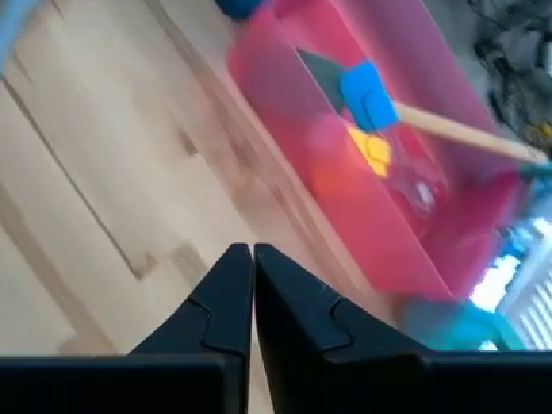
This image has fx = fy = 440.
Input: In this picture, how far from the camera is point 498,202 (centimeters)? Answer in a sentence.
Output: The z-distance from the camera to point 498,202 is 41.9 cm.
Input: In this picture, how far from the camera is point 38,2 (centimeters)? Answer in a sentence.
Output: The z-distance from the camera to point 38,2 is 24.7 cm.
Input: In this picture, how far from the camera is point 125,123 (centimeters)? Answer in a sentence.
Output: The z-distance from the camera to point 125,123 is 26.8 cm.
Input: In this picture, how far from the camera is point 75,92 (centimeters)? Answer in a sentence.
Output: The z-distance from the camera to point 75,92 is 25.1 cm.
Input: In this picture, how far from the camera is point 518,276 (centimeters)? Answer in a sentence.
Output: The z-distance from the camera to point 518,276 is 36.4 cm.
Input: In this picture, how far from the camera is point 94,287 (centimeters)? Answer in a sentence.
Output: The z-distance from the camera to point 94,287 is 23.6 cm.
